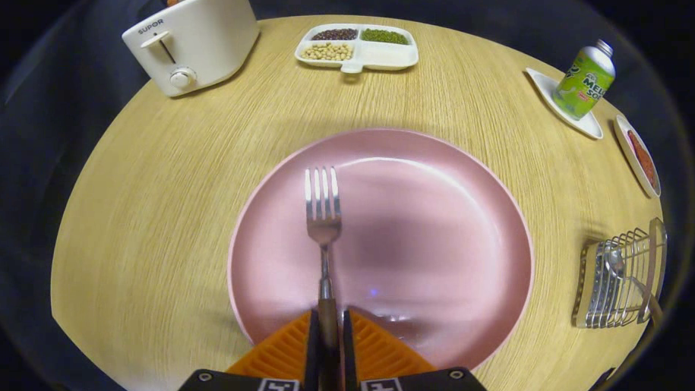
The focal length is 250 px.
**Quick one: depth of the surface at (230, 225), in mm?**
About 185 millimeters

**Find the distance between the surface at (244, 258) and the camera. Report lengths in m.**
About 0.149 meters

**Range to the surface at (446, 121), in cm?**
About 23.3 centimeters

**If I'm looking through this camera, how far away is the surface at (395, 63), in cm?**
About 26.4 centimeters

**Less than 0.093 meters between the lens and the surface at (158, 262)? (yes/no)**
No

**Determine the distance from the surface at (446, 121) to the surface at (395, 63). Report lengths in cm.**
About 11.1 centimeters

